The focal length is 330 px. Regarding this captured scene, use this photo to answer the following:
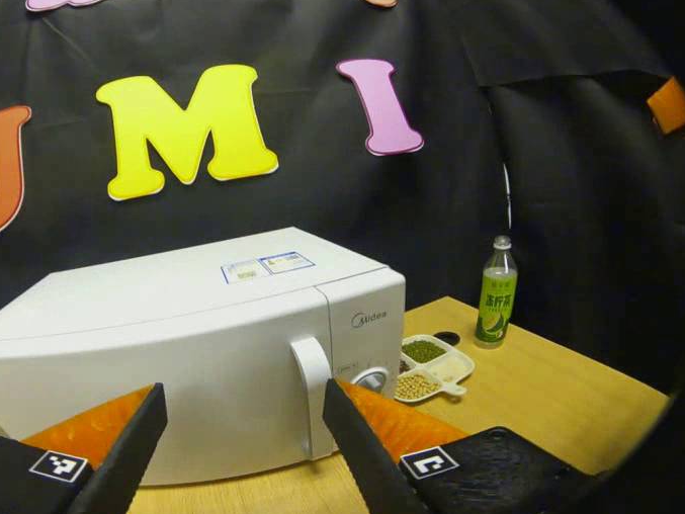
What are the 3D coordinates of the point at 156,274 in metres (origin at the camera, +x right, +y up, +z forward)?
(-0.205, -0.024, 0.316)

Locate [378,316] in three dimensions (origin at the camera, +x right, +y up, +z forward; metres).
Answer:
(0.033, -0.056, 0.272)

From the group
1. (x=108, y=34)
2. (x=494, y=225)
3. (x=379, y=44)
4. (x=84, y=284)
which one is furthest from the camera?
(x=494, y=225)

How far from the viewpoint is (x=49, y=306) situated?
0.221 metres

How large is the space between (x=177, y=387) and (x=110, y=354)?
59 mm

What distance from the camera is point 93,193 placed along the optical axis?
463 millimetres

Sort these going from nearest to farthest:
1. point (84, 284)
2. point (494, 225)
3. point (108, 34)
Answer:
point (84, 284)
point (108, 34)
point (494, 225)

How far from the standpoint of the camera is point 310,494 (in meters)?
0.273

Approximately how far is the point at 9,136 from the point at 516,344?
1.100 m

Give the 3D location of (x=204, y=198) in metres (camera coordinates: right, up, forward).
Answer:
(-0.266, 0.132, 0.583)

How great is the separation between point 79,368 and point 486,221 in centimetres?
104.6

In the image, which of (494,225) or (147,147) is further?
(494,225)

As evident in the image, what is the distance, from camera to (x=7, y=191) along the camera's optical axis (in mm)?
351

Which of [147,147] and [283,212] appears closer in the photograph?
[147,147]

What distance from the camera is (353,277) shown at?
0.282 metres

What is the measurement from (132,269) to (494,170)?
3.346ft

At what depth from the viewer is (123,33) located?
0.423 metres

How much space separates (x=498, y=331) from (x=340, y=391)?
486 mm

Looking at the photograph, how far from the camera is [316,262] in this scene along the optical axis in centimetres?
32.7

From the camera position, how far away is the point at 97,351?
168 millimetres

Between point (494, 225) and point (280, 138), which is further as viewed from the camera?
point (494, 225)

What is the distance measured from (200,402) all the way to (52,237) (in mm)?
505

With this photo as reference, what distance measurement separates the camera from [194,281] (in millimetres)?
290
